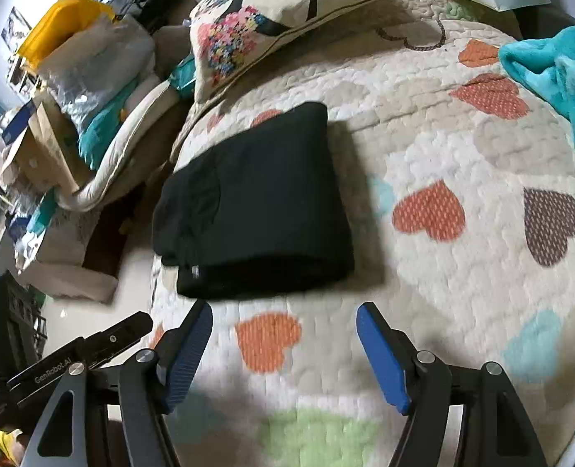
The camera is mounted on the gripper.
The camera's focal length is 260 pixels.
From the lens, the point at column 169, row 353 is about 3 inches away.
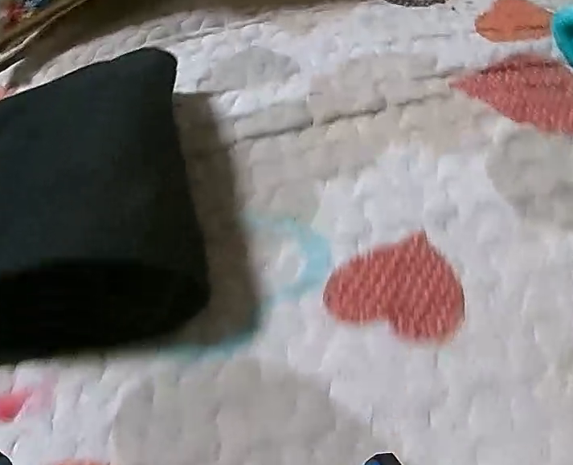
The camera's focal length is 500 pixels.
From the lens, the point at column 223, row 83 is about 13 inches away.
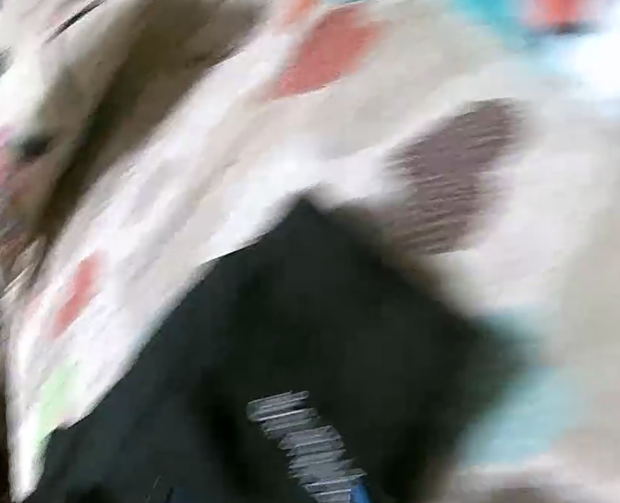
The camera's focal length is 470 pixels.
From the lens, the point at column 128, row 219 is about 16 inches away.
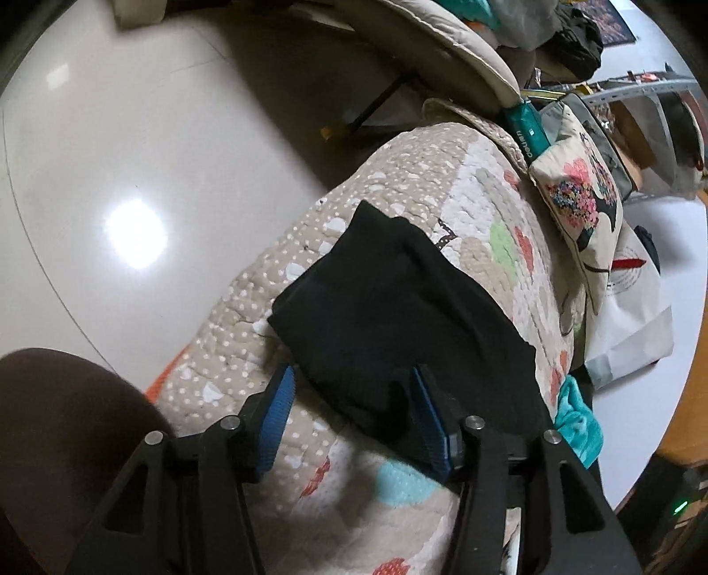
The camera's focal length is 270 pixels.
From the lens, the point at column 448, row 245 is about 9 inches away.
